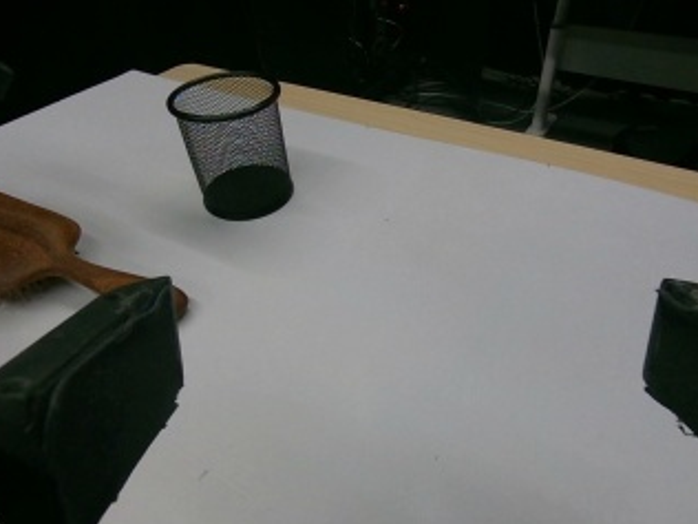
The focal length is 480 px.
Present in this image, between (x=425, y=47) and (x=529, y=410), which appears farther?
(x=425, y=47)

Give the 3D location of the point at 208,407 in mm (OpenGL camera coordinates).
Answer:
(-83, -87, -288)

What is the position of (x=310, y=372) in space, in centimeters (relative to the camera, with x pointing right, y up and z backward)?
(-2.4, -6.9, -30.2)

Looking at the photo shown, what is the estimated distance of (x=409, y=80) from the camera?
81.67 inches

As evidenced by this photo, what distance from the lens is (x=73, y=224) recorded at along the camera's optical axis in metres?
0.382

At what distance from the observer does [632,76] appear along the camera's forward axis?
57.21 inches

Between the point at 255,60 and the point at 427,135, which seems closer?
the point at 427,135

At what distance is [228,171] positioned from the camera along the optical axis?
0.391m

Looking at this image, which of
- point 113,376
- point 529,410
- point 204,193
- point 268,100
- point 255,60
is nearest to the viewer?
point 113,376

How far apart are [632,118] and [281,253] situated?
1832 mm

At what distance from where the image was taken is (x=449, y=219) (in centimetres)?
40.1

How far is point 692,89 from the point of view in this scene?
1.391m

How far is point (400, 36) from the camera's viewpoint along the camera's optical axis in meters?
1.999

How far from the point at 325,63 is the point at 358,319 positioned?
1579mm

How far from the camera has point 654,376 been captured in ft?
0.269

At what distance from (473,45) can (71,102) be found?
1609 mm

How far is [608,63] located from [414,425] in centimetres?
159.2

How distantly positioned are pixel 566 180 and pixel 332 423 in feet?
1.013

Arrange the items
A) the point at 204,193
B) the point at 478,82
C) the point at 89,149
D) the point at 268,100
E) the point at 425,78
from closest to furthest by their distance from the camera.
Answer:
1. the point at 268,100
2. the point at 204,193
3. the point at 89,149
4. the point at 478,82
5. the point at 425,78

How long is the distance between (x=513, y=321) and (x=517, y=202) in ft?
0.449

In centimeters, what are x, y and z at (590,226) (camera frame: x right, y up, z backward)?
(19.7, 2.9, -38.1)

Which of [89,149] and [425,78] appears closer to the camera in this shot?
[89,149]

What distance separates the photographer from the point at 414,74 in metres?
2.101
